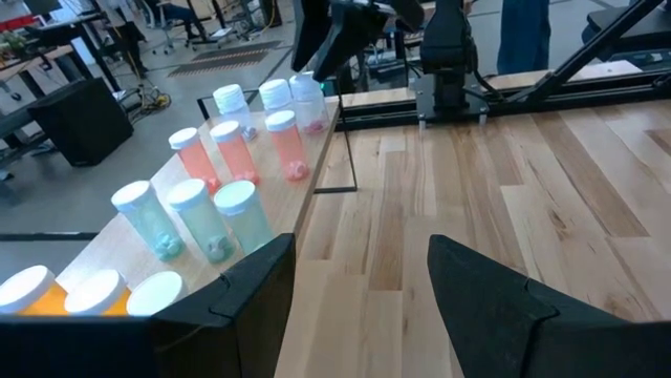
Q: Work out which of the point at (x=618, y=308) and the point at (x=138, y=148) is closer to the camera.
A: the point at (x=618, y=308)
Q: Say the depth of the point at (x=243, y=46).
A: ~5.19 m
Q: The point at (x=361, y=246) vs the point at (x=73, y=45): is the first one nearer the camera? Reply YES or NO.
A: YES
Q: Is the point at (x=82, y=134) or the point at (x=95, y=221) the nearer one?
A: the point at (x=95, y=221)
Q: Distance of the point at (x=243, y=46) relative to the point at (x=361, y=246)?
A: ~5.48 m
